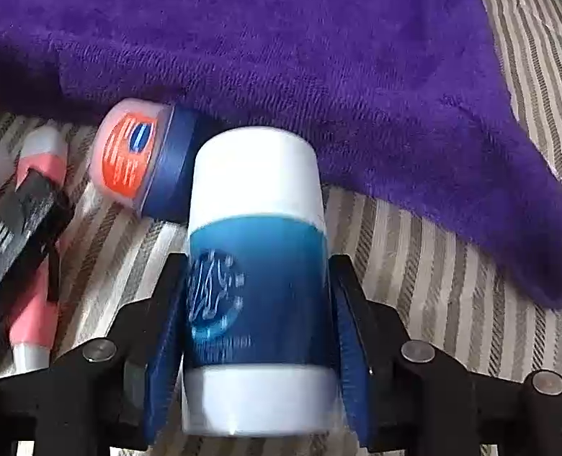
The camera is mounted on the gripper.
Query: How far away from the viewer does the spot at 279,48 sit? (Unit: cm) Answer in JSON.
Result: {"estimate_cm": 16.9}
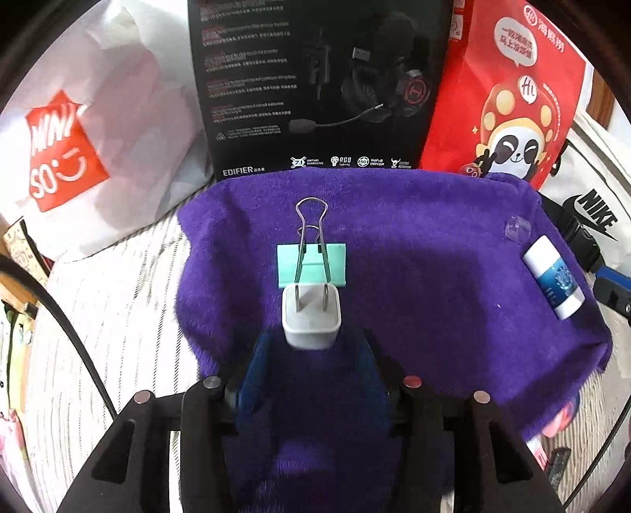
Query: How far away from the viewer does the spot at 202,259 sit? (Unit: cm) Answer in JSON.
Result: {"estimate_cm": 12.2}
